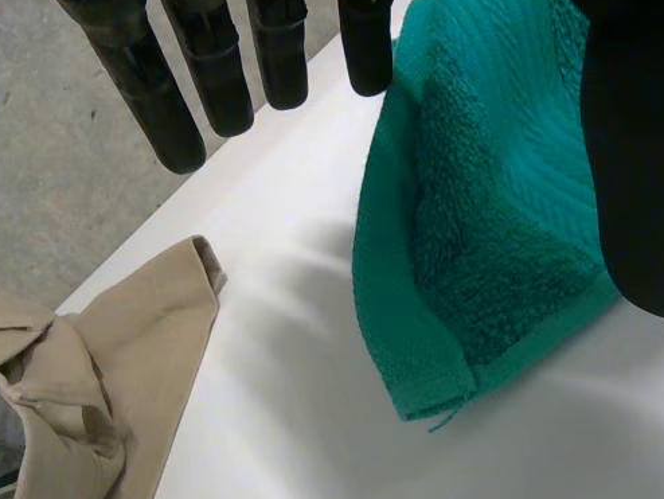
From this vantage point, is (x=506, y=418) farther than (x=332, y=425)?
No

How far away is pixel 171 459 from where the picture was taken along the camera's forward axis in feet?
0.60

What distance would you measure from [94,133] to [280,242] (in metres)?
0.33

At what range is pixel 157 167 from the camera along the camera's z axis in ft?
1.75

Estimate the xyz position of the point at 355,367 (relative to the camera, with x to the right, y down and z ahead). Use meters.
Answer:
(0.007, 0.036, 0.159)

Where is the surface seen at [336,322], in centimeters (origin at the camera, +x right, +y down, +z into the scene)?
(0.2, 2.5, 18.0)

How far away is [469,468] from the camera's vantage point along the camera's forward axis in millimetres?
113

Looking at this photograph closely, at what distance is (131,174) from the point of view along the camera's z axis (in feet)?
1.72

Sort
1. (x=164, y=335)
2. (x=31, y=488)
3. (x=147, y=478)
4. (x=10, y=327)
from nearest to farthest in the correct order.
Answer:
(x=31, y=488) < (x=147, y=478) < (x=164, y=335) < (x=10, y=327)

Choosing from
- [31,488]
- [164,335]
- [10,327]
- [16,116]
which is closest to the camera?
[31,488]

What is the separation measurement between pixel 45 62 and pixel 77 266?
182mm

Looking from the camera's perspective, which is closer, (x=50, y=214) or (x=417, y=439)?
(x=417, y=439)

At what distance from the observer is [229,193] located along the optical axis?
382mm

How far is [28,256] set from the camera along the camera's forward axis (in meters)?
0.49

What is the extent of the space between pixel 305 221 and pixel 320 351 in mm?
93

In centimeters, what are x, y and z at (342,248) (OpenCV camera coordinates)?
(0.4, -0.1, 21.4)

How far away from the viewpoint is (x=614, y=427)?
10.0cm

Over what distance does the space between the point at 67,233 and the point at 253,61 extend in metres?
0.25

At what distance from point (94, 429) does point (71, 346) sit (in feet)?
0.33

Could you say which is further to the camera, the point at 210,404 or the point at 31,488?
the point at 210,404

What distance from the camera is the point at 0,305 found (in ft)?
1.05

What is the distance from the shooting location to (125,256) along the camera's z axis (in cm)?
47.4

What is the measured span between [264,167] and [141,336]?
154mm
